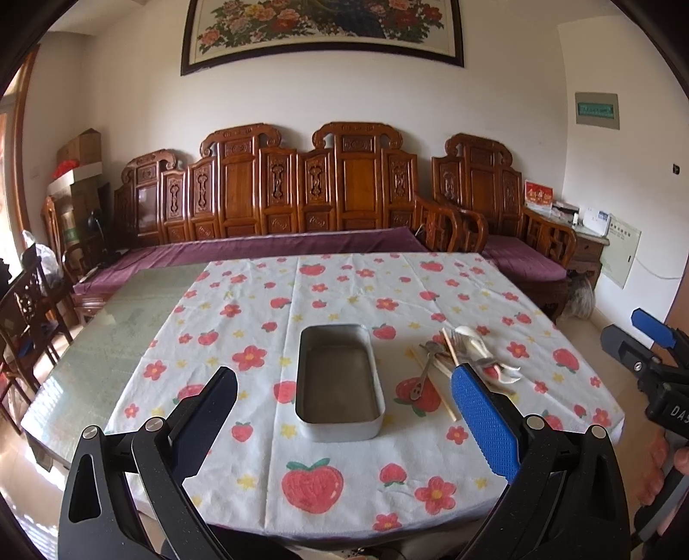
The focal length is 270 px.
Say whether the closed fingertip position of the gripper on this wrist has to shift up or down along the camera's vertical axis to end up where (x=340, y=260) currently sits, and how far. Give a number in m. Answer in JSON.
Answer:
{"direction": "up", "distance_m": 0.140}

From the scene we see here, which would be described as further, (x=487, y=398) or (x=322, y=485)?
(x=322, y=485)

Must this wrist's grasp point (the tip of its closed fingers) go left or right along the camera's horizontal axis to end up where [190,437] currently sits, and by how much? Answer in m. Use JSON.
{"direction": "left", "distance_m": 0.051}

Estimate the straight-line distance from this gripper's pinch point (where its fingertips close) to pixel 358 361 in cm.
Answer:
35.9

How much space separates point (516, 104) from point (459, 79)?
48.4 cm

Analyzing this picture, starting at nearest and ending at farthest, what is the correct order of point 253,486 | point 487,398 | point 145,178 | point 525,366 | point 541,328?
point 487,398
point 253,486
point 525,366
point 541,328
point 145,178

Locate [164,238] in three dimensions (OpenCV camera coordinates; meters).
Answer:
(-1.185, -0.358, 1.434)

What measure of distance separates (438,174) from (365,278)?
3.580ft

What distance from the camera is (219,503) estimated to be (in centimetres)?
23.4

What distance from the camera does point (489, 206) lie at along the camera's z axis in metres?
1.483

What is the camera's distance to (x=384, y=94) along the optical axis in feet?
4.079

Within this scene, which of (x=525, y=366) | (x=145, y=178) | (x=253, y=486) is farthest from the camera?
(x=145, y=178)

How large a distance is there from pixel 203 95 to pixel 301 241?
3.919ft

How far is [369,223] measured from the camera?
59.07 inches

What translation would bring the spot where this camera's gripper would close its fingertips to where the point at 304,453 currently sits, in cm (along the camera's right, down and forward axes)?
(-5.5, 18.9, 18.8)

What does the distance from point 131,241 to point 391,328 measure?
6.128 feet

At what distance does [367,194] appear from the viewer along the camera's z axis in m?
1.450

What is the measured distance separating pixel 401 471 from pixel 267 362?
12.10 inches

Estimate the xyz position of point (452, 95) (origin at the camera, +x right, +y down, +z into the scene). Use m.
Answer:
(0.691, -1.254, 1.232)

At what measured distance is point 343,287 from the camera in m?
0.713

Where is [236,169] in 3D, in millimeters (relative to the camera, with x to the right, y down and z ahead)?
(-639, -735, 1356)

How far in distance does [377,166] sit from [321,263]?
2.888 feet

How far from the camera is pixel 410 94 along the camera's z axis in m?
1.239

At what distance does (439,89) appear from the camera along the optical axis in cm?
121.8

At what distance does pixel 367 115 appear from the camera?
4.284ft

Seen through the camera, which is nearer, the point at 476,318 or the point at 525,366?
the point at 525,366

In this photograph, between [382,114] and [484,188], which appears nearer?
[382,114]
